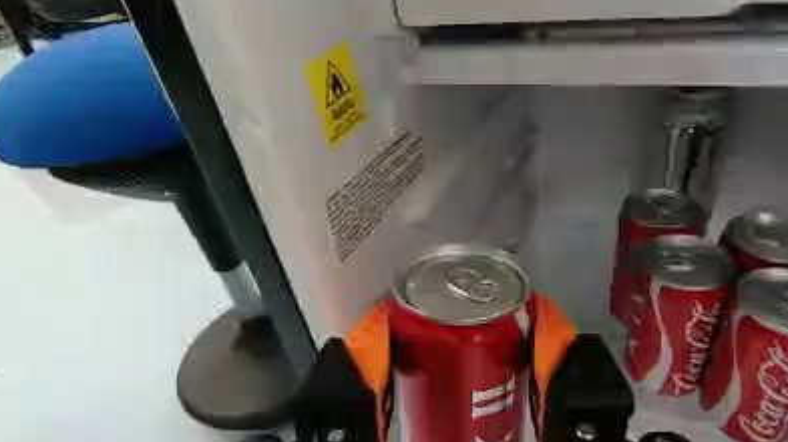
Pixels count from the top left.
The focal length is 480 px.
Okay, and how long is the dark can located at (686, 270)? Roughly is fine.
108 millimetres

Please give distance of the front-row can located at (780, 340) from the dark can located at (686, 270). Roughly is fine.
61 millimetres

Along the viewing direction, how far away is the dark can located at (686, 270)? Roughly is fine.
290 millimetres

